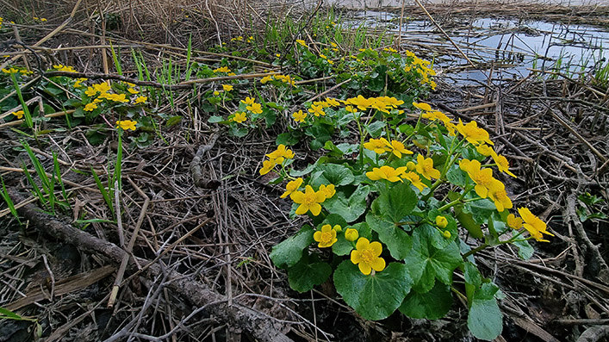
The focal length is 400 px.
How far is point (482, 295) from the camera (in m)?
0.405
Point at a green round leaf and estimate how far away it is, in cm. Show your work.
Location: (372, 289)
Endpoints: (335, 284), (408, 293)
Span in pixels = sqrt((408 - 335)^2 + (293 - 284)^2) = 74 px
True span: about 7.4 cm
Depth = focal length * true span / span in pixels = 400 * 7.4 / 74 = 40.0 cm
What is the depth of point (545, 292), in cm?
49.4
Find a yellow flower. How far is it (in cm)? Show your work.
Location: (386, 173)
Endpoints: (366, 174), (406, 171)
Span in pixels = sqrt((406 - 366)^2 + (174 - 171)^2) = 40 px
True span: about 4.3 cm
Depth = focal length * true span / span in pixels = 400 * 4.3 / 40 = 43.0 cm
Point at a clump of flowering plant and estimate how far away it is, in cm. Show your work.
Location: (399, 209)
Endpoints: (282, 147), (528, 256)
Span in pixels = sqrt((528 - 282)^2 + (256 - 147)^2) = 269 px
True span: about 30.0 cm
Depth = focal length * true span / span in pixels = 400 * 30.0 / 269 = 44.6 cm
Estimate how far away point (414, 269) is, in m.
0.409
